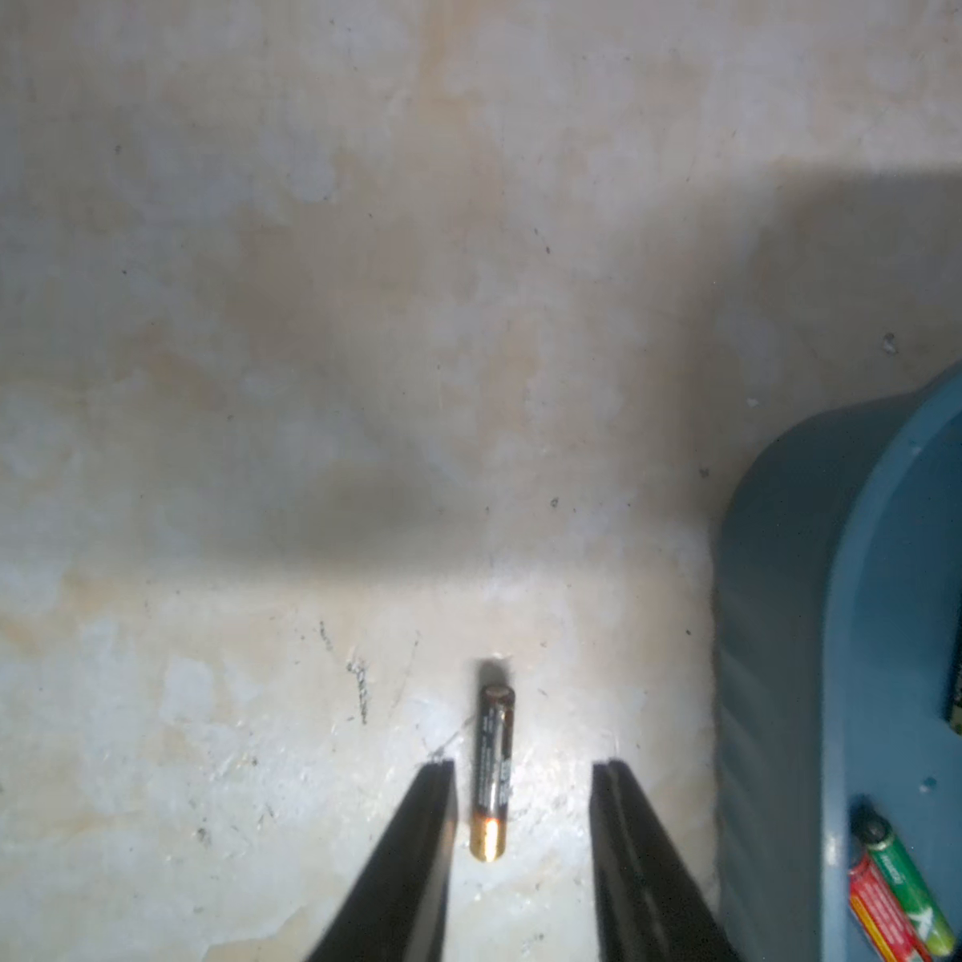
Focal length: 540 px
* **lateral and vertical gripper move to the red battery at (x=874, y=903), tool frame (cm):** right 9.4 / down 7.8
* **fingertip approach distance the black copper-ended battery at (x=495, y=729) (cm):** 3.8
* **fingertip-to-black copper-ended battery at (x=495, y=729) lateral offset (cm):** left 1.1
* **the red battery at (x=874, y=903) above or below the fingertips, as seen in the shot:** below
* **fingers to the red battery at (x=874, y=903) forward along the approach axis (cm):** 2.2
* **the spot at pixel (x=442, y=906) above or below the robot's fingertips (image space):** below
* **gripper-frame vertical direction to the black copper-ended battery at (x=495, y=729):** down
